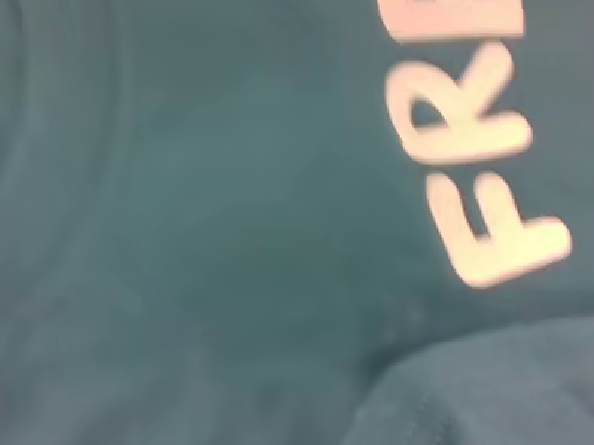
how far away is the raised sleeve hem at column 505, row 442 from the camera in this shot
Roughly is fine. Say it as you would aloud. Twenty-seven centimetres.
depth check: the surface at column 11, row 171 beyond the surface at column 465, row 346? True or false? False.
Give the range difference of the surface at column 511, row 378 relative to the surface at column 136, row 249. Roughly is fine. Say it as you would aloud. Four centimetres.
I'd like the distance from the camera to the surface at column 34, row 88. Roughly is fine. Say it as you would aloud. Twenty-three centimetres.
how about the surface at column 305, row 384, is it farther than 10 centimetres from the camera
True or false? True.
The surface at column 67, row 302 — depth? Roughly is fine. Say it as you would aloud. Twenty-three centimetres.
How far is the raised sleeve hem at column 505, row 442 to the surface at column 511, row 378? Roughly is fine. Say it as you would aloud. Two centimetres.
